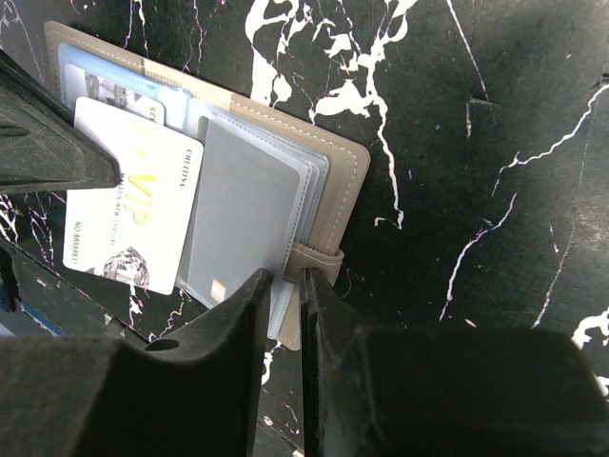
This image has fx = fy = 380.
Is the white card at pixel <126, 230> to the gripper's left or to its right?

Left

Is the whitish credit card at pixel <91, 86> to the gripper's left or to its right?

Left

Estimate the camera's range to the whitish credit card at pixel <91, 86>.

15.6 cm

How far forward must the end effector still travel before its fingertips come level with the white card at pixel <126, 230>?

3.2 cm

